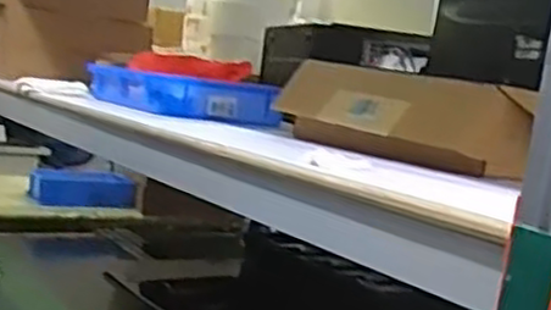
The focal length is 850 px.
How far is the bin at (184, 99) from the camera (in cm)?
149.3
